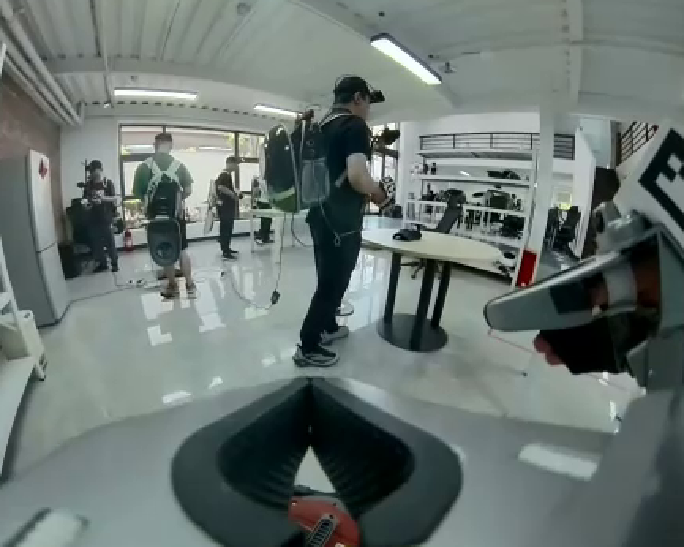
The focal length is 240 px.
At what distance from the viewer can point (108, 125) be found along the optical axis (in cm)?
255.0

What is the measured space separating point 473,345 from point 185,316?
223.4 cm

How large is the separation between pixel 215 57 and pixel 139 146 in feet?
8.243

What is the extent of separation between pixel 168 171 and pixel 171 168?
4.3 centimetres

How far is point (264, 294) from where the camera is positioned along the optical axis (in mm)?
2222

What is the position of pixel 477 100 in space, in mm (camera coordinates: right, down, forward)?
(2241, -2716, 3114)

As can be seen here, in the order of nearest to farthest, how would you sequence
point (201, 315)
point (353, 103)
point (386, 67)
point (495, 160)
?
1. point (353, 103)
2. point (201, 315)
3. point (386, 67)
4. point (495, 160)

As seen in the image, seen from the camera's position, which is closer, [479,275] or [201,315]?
[201,315]

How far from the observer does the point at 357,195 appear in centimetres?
108.6

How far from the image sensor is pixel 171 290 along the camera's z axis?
2.010 meters

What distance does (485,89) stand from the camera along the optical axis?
278.1cm

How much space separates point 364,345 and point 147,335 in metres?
1.553

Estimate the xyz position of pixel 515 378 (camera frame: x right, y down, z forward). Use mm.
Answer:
(1094, 645, 1280)

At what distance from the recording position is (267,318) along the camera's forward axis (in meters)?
1.811

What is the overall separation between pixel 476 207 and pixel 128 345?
157.29 inches

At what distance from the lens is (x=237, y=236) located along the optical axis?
4951 mm

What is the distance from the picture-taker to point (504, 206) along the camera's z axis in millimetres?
2882

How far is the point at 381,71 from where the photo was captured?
264.3 centimetres

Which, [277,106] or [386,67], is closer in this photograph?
[386,67]

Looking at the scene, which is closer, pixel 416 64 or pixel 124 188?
pixel 416 64

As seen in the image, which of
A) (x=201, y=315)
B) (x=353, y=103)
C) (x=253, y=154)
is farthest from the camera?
(x=253, y=154)

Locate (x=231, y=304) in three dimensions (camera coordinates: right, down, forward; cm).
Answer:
(-98.2, 28.1, 197.3)

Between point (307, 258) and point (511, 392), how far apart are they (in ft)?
9.667
